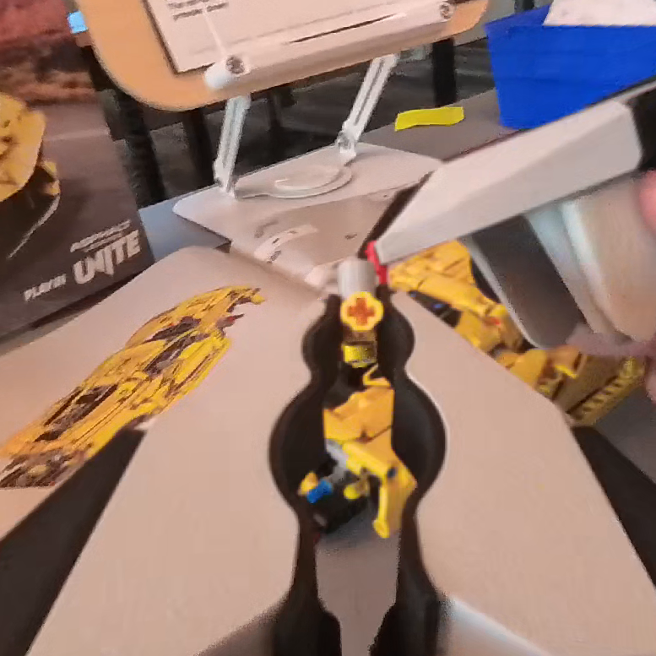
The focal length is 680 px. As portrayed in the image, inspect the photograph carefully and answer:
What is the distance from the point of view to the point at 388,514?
0.766ft

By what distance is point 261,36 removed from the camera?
1.648 feet

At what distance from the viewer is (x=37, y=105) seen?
1.526ft

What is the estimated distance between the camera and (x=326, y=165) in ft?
2.23

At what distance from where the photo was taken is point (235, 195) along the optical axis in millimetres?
648

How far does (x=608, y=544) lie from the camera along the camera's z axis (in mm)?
75
